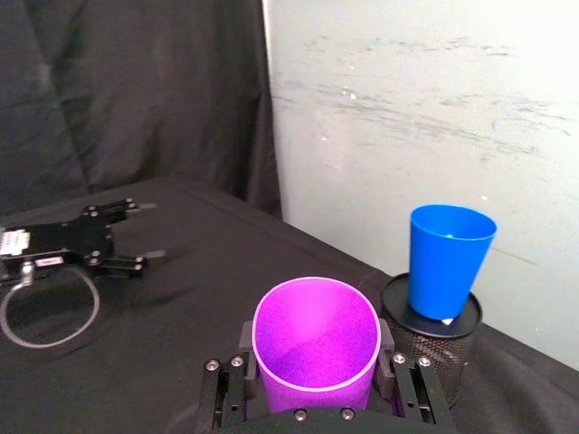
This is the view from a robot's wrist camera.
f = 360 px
- Quick sanity check: pixel column 439, row 126 more than 0.4 m out from the camera? (yes/no)
- yes
- How much distance separates the camera from pixel column 456, row 382 (m)?
- 0.318 m
- For pixel column 201, row 306 and pixel column 160, row 395, how much farther from the camera is the first (m)?
- 0.115 m
